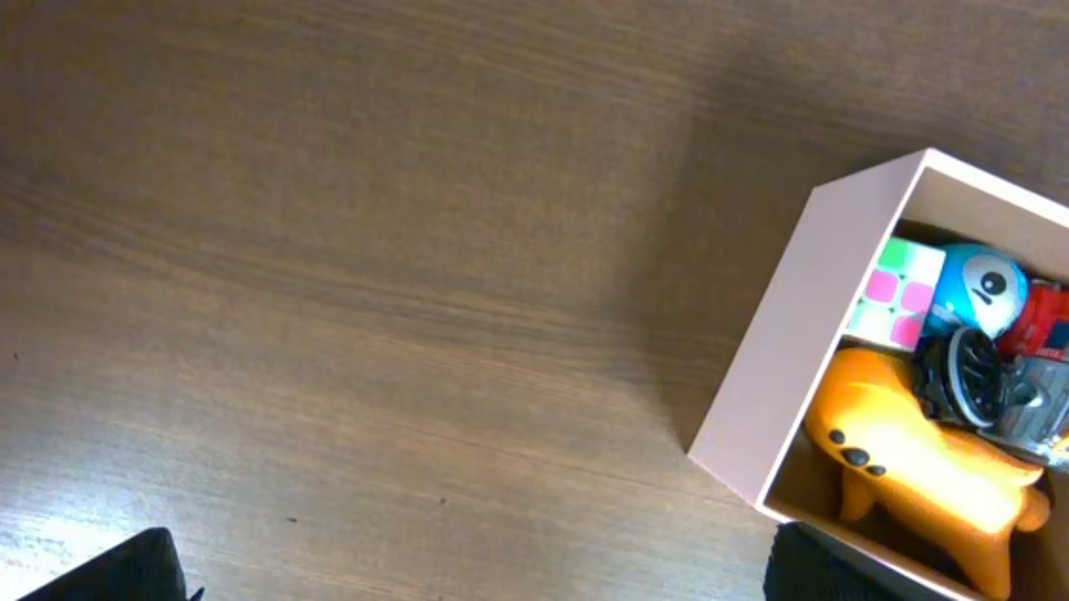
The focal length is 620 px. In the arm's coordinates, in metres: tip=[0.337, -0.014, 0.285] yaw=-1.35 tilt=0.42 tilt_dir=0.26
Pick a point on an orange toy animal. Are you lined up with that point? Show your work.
Orange toy animal: pixel (924, 469)
Where the gripper would land: (490, 378)
Error right in the image ≈ 0.232 m
Error up in the image ≈ -0.039 m
Image right, in the arm's axes = (cos(yaw), sin(yaw)) = (cos(-1.35), sin(-1.35)) = (0.219, -0.976)
Image up, in the arm's axes = (-sin(yaw), cos(yaw)) = (0.976, 0.219)
Move = error right * image right + error up * image up = 0.232 * (0.219, -0.976) + (-0.039) * (0.976, 0.219) = (0.013, -0.235) m
Goal = tip + move = (0.337, -0.014) + (0.013, -0.235) = (0.350, -0.249) m
Distance to move = sqrt(0.013^2 + (-0.235)^2) = 0.235 m
Lined up (within 0.02 m)? 0.235 >= 0.02, so no
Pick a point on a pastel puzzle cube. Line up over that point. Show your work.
Pastel puzzle cube: pixel (899, 291)
Where the gripper would land: (490, 378)
Error right in the image ≈ 0.221 m
Error up in the image ≈ 0.056 m
Image right, in the arm's axes = (cos(yaw), sin(yaw)) = (cos(-1.35), sin(-1.35)) = (0.219, -0.976)
Image up, in the arm's axes = (-sin(yaw), cos(yaw)) = (0.976, 0.219)
Move = error right * image right + error up * image up = 0.221 * (0.219, -0.976) + 0.056 * (0.976, 0.219) = (0.103, -0.203) m
Goal = tip + move = (0.337, -0.014) + (0.103, -0.203) = (0.440, -0.217) m
Distance to move = sqrt(0.103^2 + (-0.203)^2) = 0.228 m
Lined up already (within 0.02 m)? 0.228 >= 0.02, so no
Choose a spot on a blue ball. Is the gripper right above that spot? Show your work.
Blue ball: pixel (979, 301)
Where the gripper would land: (490, 378)
Error right in the image ≈ 0.262 m
Error up in the image ≈ 0.051 m
Image right, in the arm's axes = (cos(yaw), sin(yaw)) = (cos(-1.35), sin(-1.35)) = (0.219, -0.976)
Image up, in the arm's axes = (-sin(yaw), cos(yaw)) = (0.976, 0.219)
Move = error right * image right + error up * image up = 0.262 * (0.219, -0.976) + 0.051 * (0.976, 0.219) = (0.107, -0.245) m
Goal = tip + move = (0.337, -0.014) + (0.107, -0.245) = (0.444, -0.259) m
Distance to move = sqrt(0.107^2 + (-0.245)^2) = 0.267 m
Lined up (within 0.02 m)? 0.267 >= 0.02, so no
